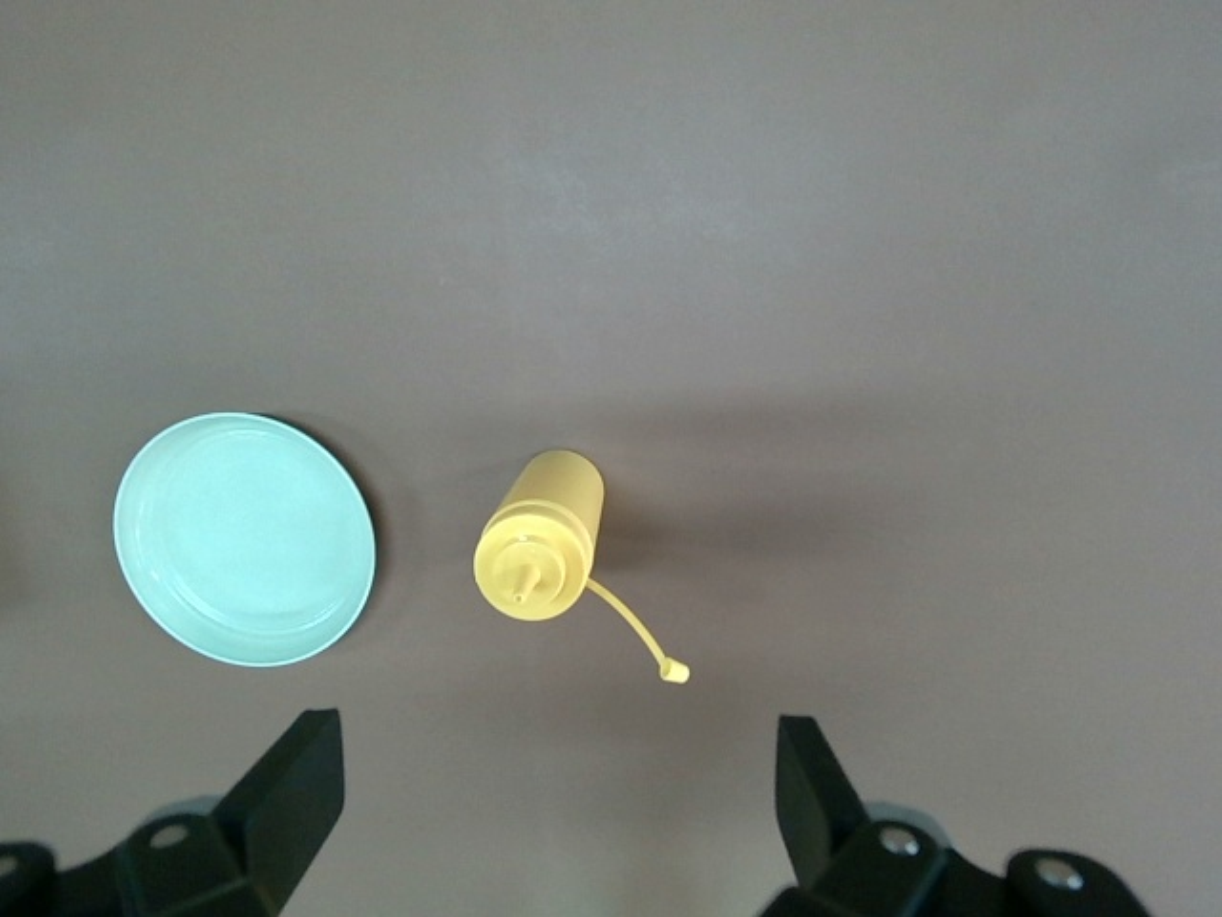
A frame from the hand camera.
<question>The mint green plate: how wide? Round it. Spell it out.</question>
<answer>twenty centimetres</answer>
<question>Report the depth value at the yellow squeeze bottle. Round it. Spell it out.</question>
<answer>thirty-nine centimetres</answer>
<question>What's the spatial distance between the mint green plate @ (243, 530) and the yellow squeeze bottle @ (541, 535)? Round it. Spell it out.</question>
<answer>thirty centimetres</answer>
